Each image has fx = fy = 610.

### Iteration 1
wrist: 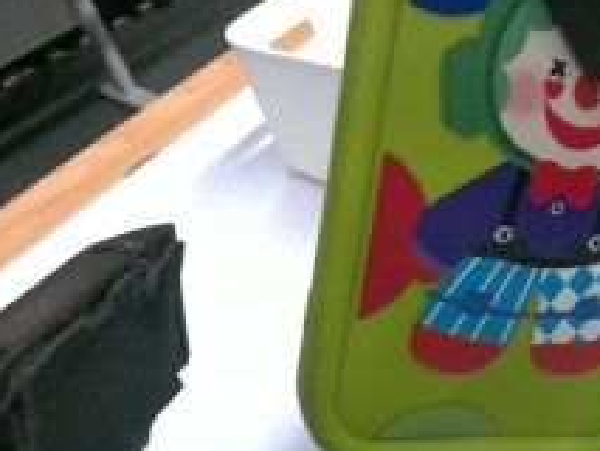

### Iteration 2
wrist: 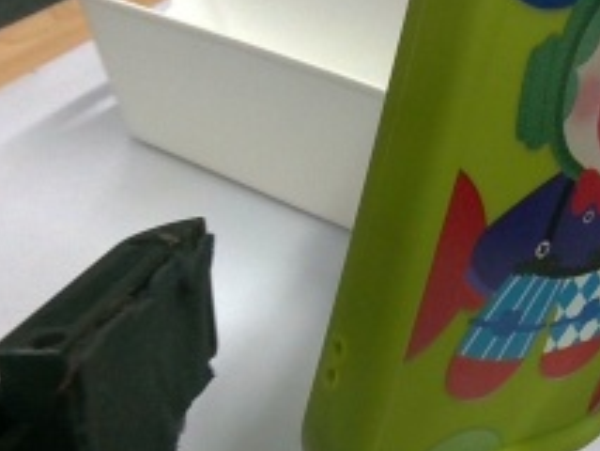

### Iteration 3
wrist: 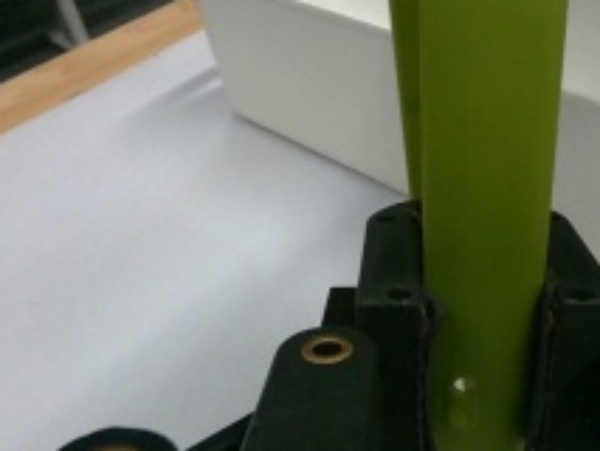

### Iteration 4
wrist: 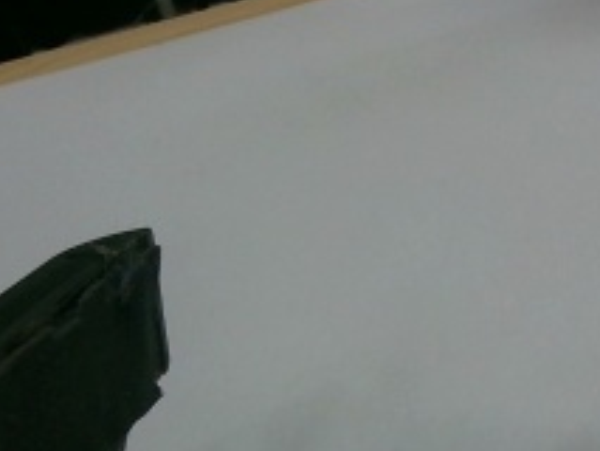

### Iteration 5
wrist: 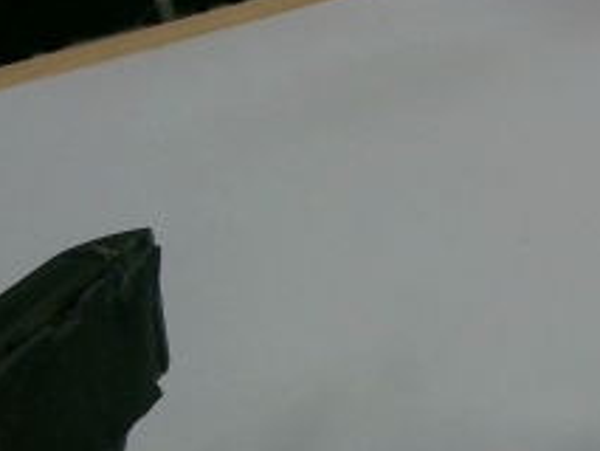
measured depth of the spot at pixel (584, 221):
22.3 cm
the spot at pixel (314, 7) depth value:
43.9 cm
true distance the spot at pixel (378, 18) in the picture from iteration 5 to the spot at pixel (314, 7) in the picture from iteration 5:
5.5 cm
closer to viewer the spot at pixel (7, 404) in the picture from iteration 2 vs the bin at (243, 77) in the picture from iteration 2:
the spot at pixel (7, 404) in the picture from iteration 2
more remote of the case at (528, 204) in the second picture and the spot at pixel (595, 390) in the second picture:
the spot at pixel (595, 390) in the second picture
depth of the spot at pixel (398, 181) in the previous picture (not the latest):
26.1 cm
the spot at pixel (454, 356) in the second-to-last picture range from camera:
18.7 cm
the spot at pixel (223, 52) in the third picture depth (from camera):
34.5 cm
